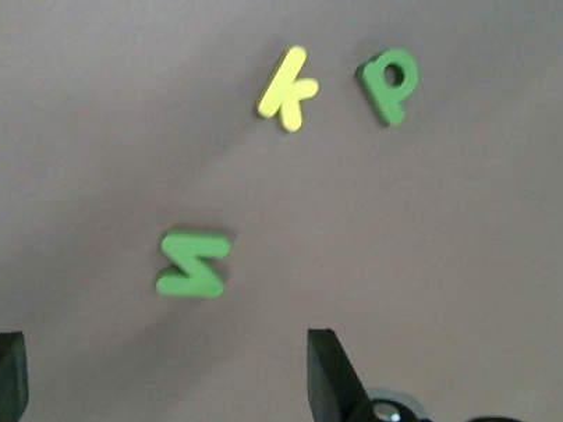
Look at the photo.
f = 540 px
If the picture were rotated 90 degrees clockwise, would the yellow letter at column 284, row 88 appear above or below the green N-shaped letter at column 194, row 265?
Below.

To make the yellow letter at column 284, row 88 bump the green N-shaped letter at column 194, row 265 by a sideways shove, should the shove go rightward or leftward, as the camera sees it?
Leftward.

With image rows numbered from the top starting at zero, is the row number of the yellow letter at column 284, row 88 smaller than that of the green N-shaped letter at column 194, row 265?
Yes.

